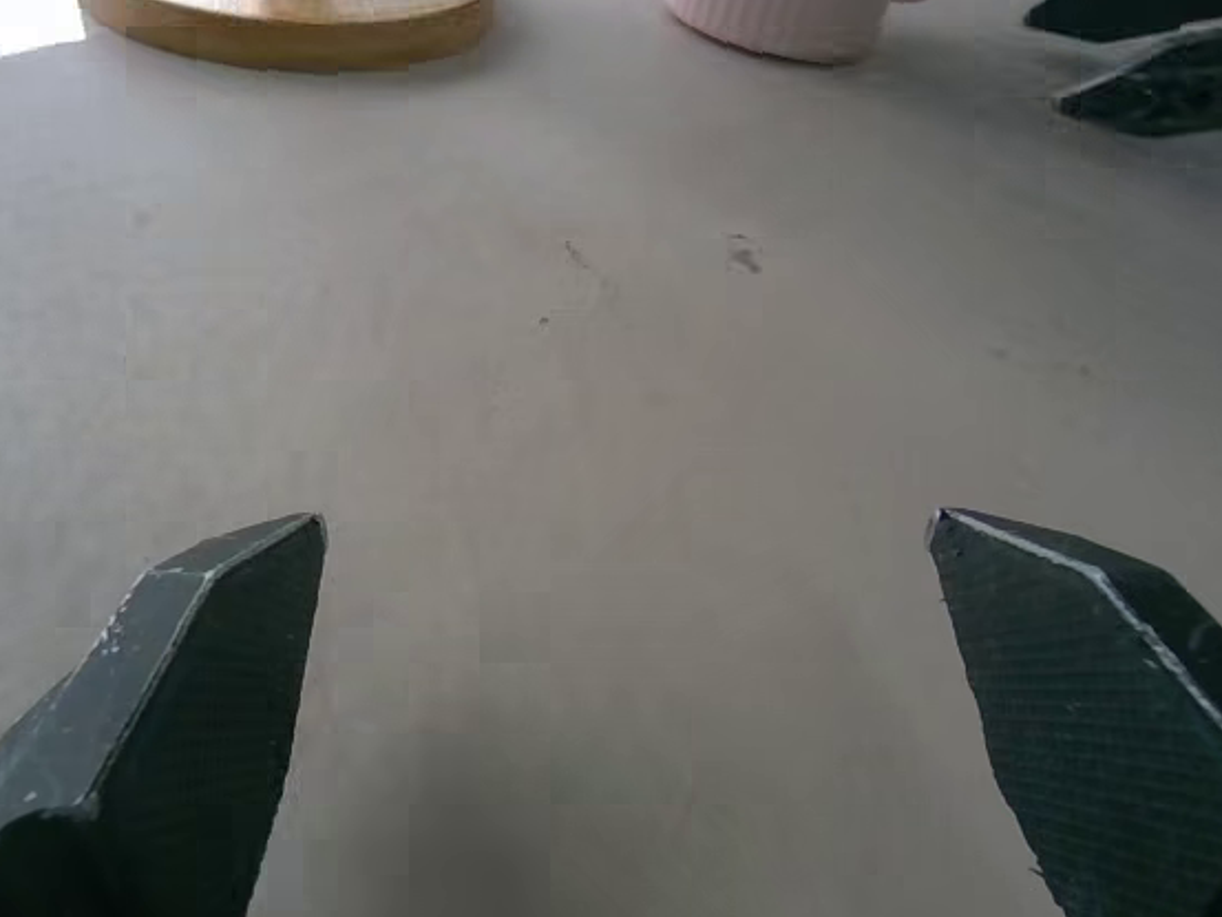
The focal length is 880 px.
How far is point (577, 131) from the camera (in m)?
0.234
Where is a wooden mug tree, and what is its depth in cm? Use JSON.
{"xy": [283, 3], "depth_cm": 23.5}
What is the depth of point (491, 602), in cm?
12.4
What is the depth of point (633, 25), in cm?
30.1
